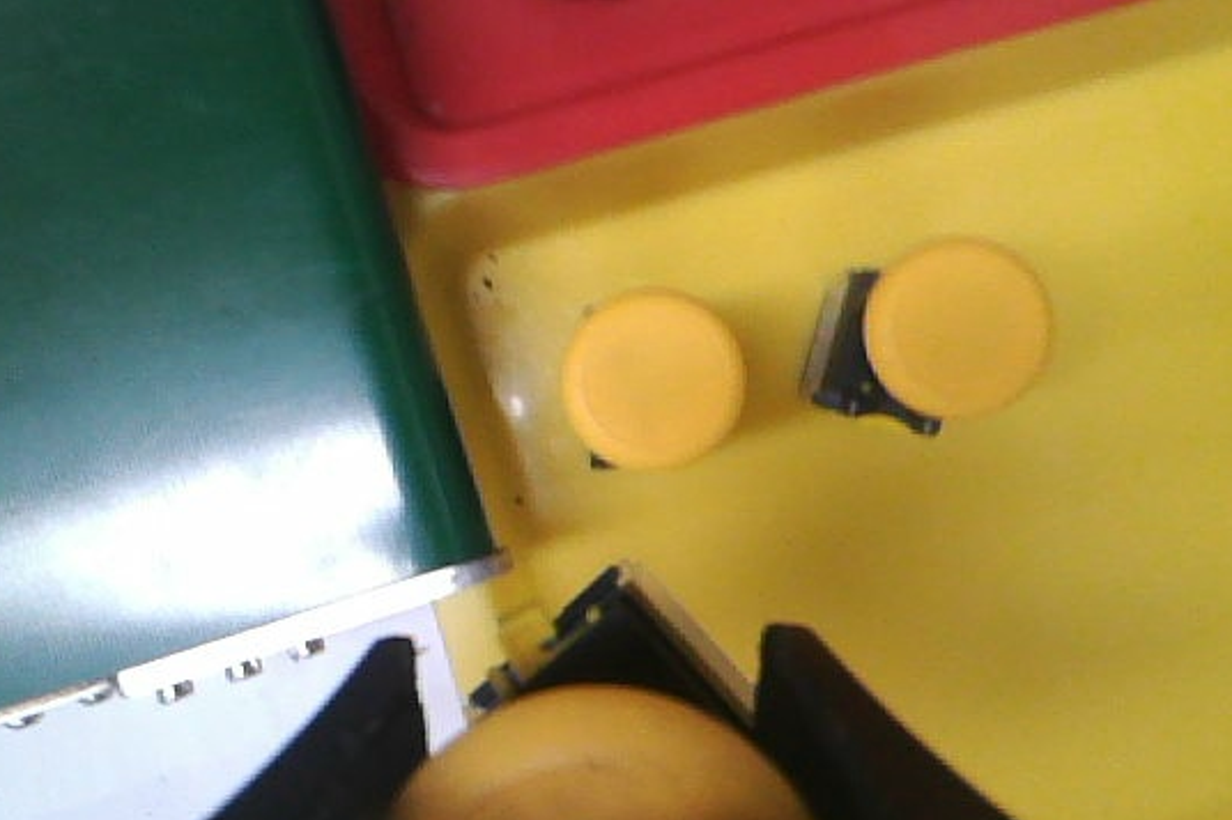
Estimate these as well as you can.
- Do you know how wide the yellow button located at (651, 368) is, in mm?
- 36 mm
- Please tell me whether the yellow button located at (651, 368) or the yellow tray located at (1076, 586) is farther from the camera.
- the yellow tray
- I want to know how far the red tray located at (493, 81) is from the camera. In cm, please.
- 30.3 cm
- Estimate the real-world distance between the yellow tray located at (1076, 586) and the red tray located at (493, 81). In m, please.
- 0.205 m
